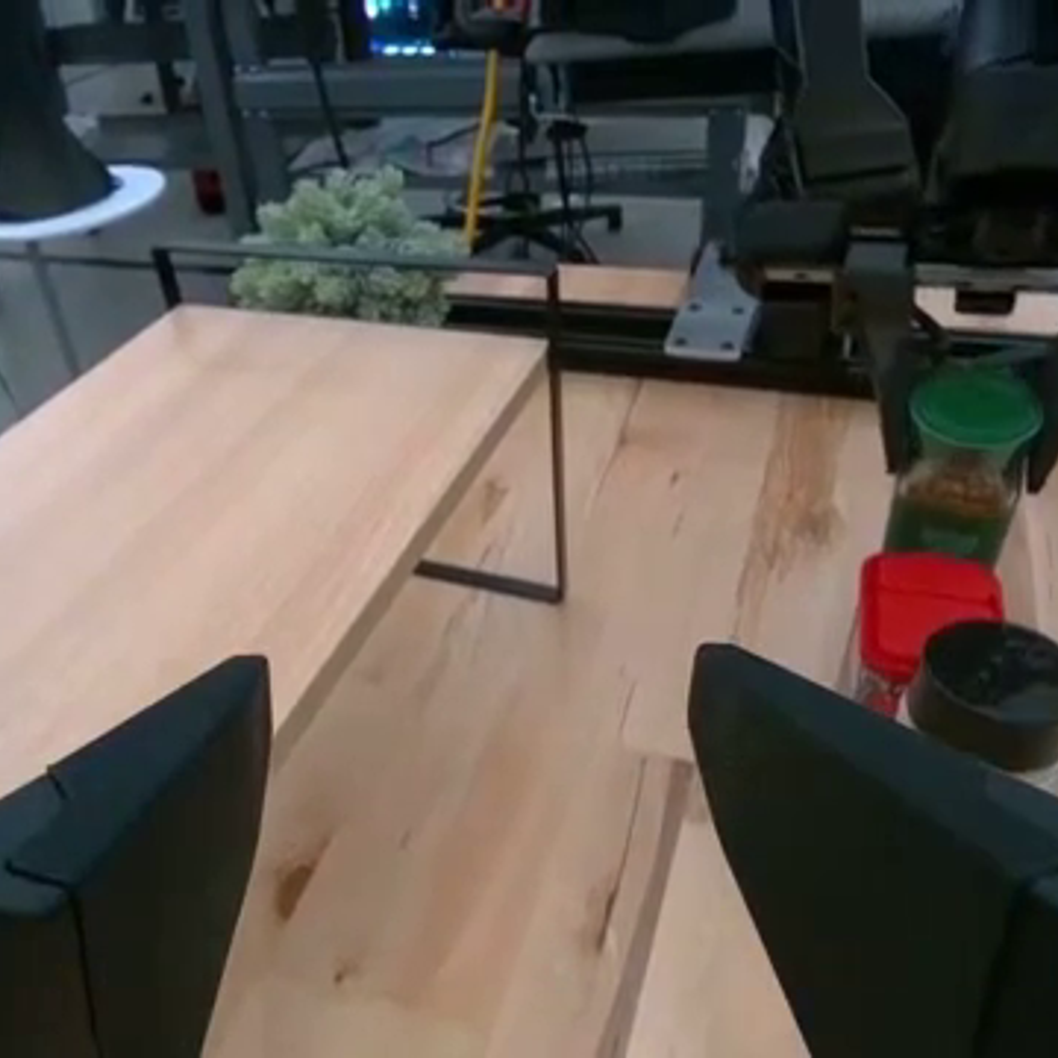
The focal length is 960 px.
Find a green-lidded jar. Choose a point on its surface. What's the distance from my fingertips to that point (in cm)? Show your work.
Where the fingertips would meet: at (487, 704), depth ~ 11.0 cm
Green-lidded jar: at (974, 407), depth ~ 35.2 cm
Ahead = object depth - fingertip depth = 35.2 - 11.0 = 24.2 cm
Right of the fingertips ~ 20.4 cm
Down from the fingertips ~ -6.8 cm
Distance = sqrt(ahead**2 + right**2 + down**2) = sqrt(24.2**2 + 20.4**2 + (-6.8)**2) = 32.4 cm
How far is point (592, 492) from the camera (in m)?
0.564
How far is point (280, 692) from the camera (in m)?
0.260
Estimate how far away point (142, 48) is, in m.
2.705
